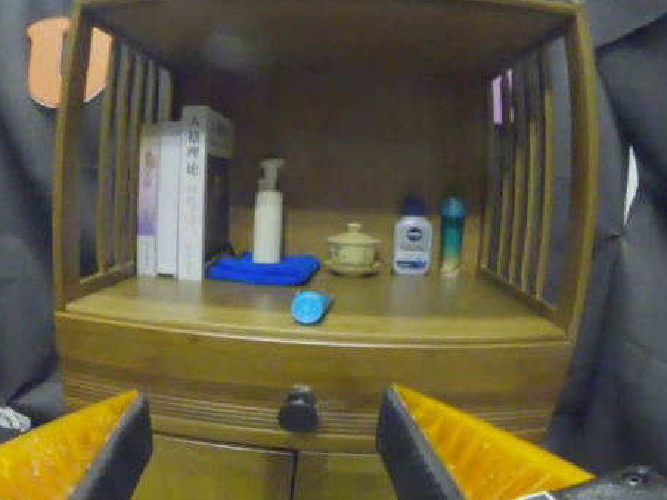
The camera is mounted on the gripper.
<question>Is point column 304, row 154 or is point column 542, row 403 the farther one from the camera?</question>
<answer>Point column 304, row 154.</answer>
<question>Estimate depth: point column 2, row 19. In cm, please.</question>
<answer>93.9 cm.</answer>
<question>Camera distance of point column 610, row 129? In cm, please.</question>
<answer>104.0 cm.</answer>
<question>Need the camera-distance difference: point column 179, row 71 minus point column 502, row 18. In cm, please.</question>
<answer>22.2 cm.</answer>
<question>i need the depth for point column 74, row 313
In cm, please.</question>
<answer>44.3 cm.</answer>
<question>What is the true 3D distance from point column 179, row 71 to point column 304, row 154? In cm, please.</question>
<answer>26.3 cm.</answer>
